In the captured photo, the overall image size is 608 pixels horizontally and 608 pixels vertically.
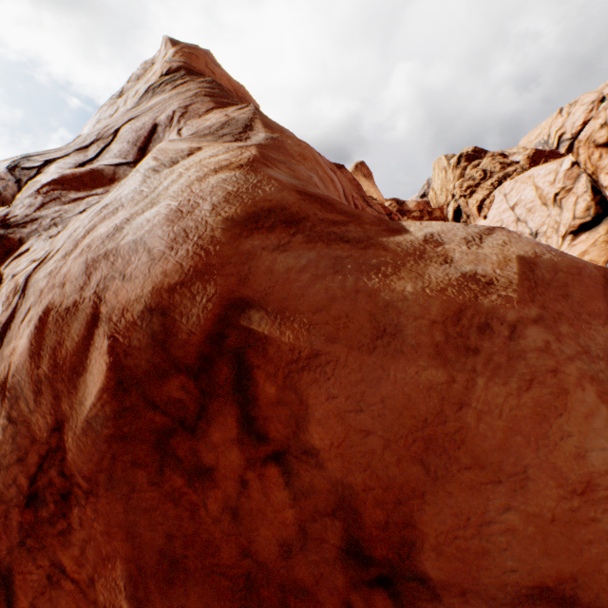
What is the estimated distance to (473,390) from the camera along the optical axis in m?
2.66

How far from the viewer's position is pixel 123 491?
3762 mm

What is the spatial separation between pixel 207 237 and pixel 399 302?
229cm

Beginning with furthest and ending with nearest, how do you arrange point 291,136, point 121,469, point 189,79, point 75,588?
point 189,79 → point 291,136 → point 75,588 → point 121,469

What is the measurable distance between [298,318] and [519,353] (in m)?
2.04

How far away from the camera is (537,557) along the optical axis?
8.32 feet

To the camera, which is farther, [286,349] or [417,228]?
[417,228]

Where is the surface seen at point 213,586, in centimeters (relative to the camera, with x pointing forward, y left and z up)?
(342, 102, -318)

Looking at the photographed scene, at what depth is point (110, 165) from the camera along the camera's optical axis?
943cm

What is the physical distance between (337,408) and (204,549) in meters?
2.33

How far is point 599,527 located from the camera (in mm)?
2441

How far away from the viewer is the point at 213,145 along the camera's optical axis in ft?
19.4

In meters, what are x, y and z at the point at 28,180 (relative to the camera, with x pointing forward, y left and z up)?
(9.92, 8.98, 4.05)

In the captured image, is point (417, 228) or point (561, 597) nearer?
point (561, 597)

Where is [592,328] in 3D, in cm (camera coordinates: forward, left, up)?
(299, -283, -24)

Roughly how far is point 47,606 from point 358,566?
4583 millimetres

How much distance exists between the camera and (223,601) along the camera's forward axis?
11.0 ft

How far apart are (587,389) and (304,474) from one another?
8.72ft

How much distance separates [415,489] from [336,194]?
225 inches

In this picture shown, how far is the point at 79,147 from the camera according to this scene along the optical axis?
10.9 m

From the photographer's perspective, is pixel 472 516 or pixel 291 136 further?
pixel 291 136

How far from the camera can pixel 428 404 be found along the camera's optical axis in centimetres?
272

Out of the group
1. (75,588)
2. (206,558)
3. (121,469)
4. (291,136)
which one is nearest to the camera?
(206,558)
